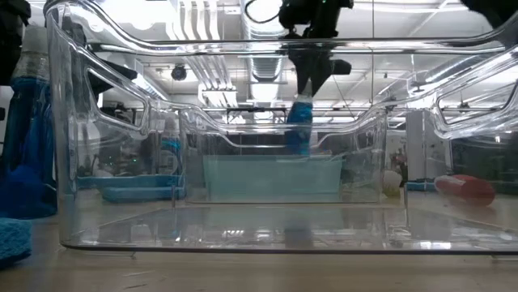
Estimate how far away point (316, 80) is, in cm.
59.6
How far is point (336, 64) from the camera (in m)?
0.616
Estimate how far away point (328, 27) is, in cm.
55.4
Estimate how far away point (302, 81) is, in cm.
57.2
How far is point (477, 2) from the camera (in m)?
0.440
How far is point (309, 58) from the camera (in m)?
0.543
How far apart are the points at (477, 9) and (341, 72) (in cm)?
25.9
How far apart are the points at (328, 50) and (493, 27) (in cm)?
27.3
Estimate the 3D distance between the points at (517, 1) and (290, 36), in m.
0.354
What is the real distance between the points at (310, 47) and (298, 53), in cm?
3.3
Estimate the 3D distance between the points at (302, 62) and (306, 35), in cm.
7.4
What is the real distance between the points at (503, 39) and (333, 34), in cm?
28.3
